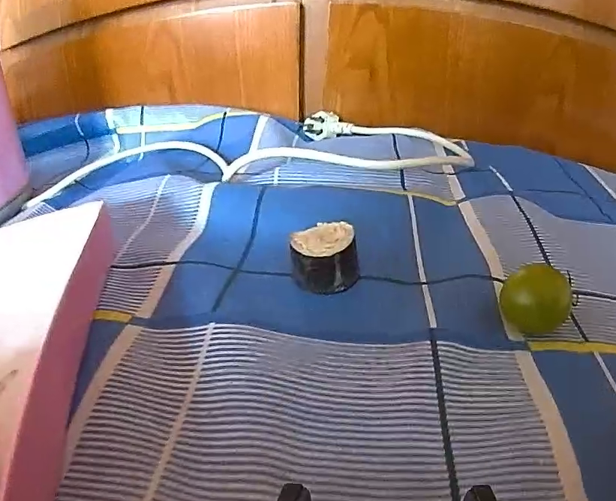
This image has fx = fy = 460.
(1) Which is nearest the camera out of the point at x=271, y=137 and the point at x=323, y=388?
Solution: the point at x=323, y=388
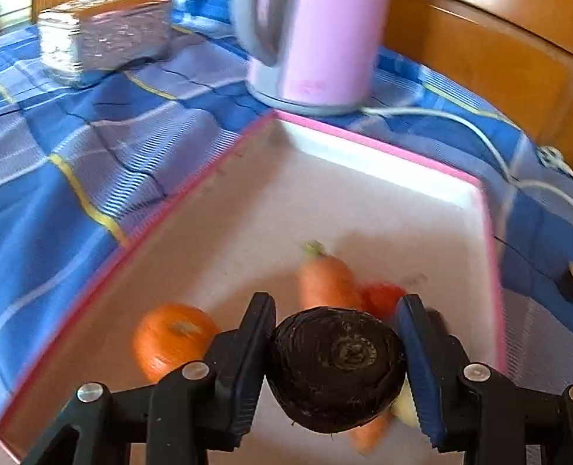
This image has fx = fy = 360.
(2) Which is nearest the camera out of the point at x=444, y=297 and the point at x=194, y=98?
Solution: the point at x=444, y=297
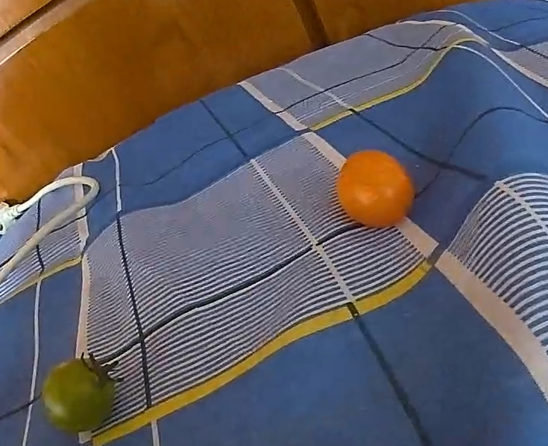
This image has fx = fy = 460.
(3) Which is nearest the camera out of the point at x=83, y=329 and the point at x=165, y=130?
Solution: the point at x=83, y=329
